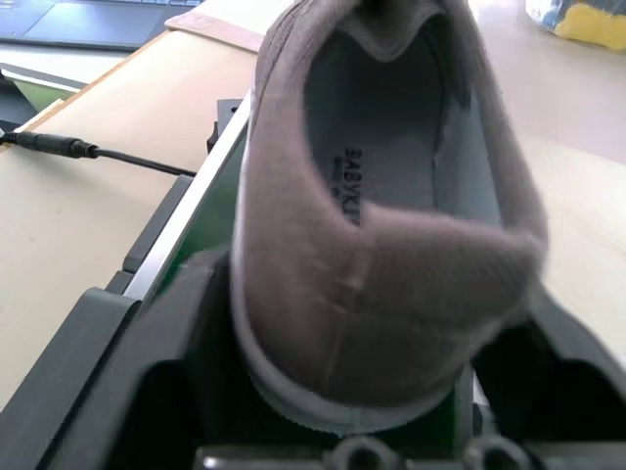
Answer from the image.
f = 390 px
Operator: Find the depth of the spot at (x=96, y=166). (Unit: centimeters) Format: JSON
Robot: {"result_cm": 21.5}
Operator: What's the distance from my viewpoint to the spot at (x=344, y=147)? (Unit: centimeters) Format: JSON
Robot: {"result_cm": 11.7}
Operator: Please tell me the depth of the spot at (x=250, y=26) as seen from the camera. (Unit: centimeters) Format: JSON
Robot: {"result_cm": 32.1}
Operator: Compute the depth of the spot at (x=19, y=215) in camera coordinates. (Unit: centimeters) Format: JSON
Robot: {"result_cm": 19.3}
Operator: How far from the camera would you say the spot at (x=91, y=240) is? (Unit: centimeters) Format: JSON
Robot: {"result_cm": 18.5}
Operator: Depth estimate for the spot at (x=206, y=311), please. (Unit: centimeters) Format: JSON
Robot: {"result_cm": 7.0}
